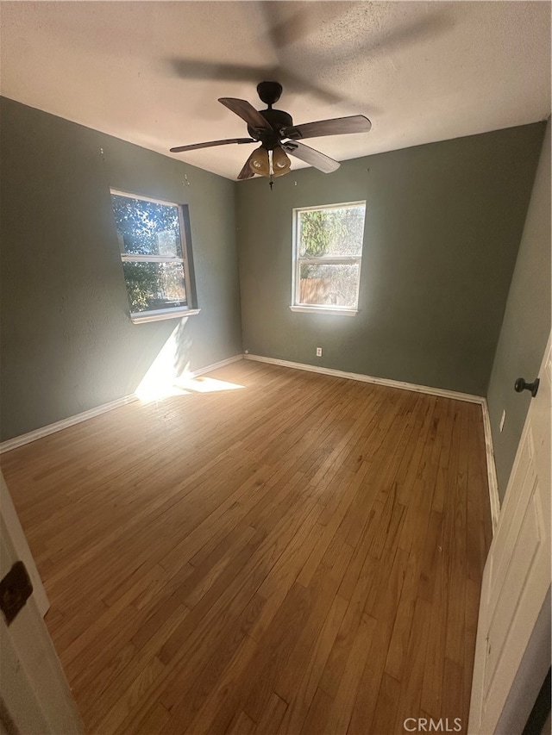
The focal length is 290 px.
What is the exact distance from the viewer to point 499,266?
272 cm

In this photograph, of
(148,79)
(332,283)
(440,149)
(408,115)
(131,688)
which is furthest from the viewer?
(332,283)

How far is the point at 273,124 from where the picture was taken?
72.1 inches

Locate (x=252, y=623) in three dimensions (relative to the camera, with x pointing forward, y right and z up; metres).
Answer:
(1.20, -0.10, -1.04)

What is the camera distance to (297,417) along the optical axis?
2.84 meters

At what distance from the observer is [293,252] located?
3814 mm

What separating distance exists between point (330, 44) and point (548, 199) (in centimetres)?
159

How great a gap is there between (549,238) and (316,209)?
8.10ft

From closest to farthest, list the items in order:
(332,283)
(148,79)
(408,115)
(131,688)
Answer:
(131,688), (148,79), (408,115), (332,283)

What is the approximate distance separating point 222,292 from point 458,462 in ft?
11.0

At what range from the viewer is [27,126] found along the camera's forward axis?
217 cm

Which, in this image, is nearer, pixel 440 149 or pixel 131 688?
pixel 131 688

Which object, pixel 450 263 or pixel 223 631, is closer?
pixel 223 631

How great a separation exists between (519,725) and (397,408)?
2.42 m

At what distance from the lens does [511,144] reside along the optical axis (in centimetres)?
249

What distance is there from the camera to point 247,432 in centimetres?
257

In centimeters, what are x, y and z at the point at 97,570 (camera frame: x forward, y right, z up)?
(140, -85, -97)

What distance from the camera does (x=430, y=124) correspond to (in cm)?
243

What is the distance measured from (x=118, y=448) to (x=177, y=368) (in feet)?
4.89

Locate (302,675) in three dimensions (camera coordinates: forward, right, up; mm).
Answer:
(1052, 94, -1098)

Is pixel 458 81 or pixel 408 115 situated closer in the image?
pixel 458 81

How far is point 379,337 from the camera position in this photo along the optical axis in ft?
11.5

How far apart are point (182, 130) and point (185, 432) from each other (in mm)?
2597
